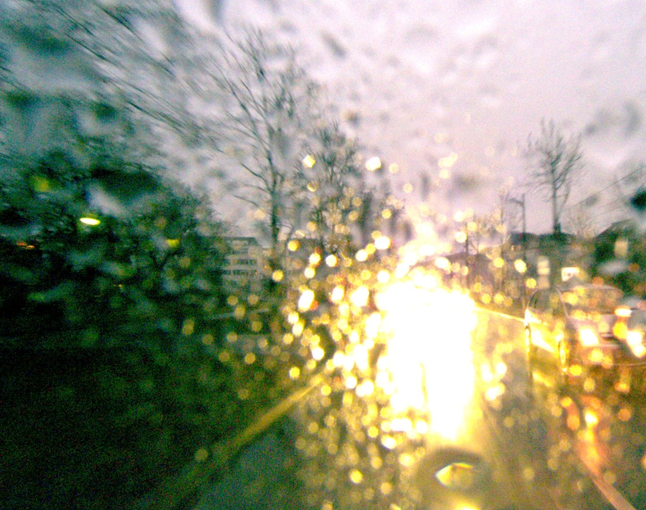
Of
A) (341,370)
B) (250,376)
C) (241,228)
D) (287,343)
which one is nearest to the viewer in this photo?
(250,376)

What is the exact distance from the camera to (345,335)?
651 inches

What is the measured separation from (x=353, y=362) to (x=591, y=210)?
34.2 metres

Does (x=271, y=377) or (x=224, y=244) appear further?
(x=224, y=244)

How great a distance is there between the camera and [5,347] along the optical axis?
48.7 ft

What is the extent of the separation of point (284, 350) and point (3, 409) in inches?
272

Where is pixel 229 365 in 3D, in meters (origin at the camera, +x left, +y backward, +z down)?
(1.95, -10.08, 2.44)

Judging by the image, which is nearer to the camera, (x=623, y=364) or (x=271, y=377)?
(x=623, y=364)

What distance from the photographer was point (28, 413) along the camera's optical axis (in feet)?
21.1

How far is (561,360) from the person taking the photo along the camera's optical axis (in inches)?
285

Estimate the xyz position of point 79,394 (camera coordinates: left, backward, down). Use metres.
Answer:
(3.56, -7.48, 2.14)

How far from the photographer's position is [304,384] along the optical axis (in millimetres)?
7722

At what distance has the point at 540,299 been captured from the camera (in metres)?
8.67

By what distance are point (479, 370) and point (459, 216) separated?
105 ft

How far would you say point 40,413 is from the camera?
6.32 metres

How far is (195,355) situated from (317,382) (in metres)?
5.63

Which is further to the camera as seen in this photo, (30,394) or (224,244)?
(224,244)

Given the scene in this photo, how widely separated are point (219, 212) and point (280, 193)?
24896 millimetres

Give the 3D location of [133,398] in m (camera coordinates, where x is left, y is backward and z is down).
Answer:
(2.63, -6.89, 2.09)

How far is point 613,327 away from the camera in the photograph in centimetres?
689

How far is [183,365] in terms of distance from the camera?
10.0m

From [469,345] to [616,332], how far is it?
539 cm

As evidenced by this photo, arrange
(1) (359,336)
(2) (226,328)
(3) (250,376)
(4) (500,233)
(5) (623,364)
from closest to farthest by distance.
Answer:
(5) (623,364) < (3) (250,376) < (1) (359,336) < (2) (226,328) < (4) (500,233)
